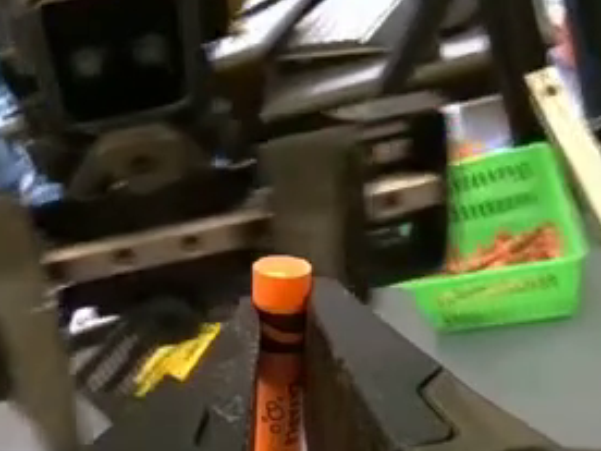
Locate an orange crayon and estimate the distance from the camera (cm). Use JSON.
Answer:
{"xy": [277, 399], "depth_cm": 9.4}

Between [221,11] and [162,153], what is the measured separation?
4.6 centimetres

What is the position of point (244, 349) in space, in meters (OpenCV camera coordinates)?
(-0.007, 0.014, 0.082)

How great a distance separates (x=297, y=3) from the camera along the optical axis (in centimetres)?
107.5

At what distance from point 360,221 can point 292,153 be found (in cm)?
2.6

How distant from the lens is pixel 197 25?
199 millimetres

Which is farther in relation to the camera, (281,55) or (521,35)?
(281,55)

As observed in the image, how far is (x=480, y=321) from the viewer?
507 millimetres

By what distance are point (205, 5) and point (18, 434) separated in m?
0.475

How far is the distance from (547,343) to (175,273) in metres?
0.344

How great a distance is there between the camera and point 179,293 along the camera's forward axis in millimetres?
209

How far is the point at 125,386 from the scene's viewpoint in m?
0.535

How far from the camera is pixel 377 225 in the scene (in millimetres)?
204

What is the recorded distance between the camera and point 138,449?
59mm

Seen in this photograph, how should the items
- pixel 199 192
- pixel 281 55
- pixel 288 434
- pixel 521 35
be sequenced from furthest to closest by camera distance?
pixel 281 55
pixel 521 35
pixel 199 192
pixel 288 434

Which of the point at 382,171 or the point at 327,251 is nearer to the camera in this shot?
the point at 327,251

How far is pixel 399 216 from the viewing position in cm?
20.8

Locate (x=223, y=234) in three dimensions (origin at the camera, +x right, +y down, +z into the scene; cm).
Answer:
(-2.2, 0.2, 19.9)
